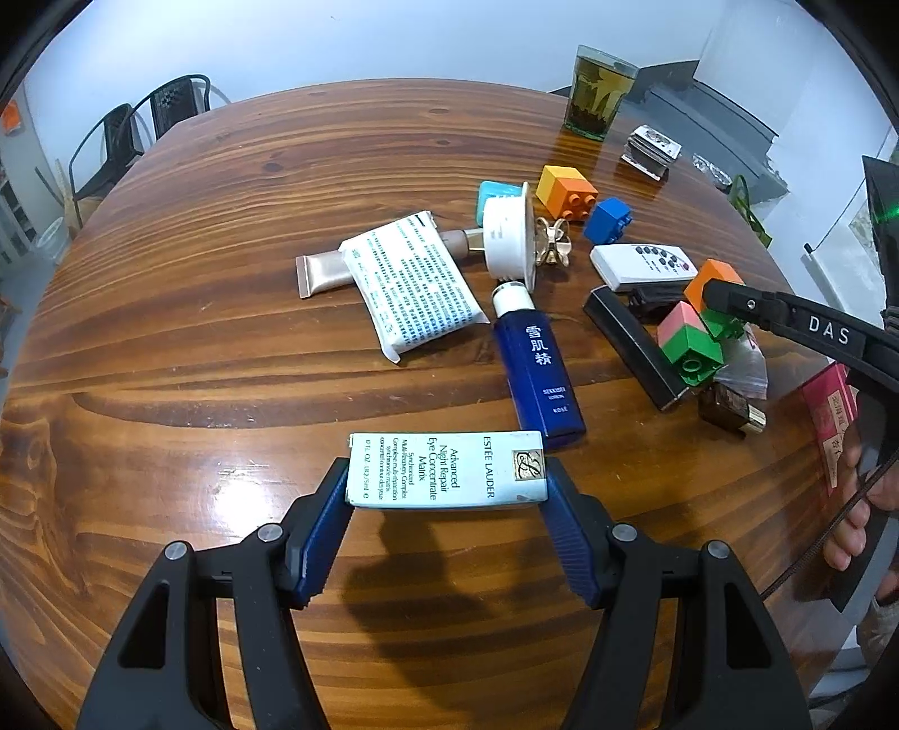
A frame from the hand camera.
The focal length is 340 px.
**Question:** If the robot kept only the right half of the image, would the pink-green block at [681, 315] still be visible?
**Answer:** Yes.

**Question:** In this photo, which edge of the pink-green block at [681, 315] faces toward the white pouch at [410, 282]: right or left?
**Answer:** Left.

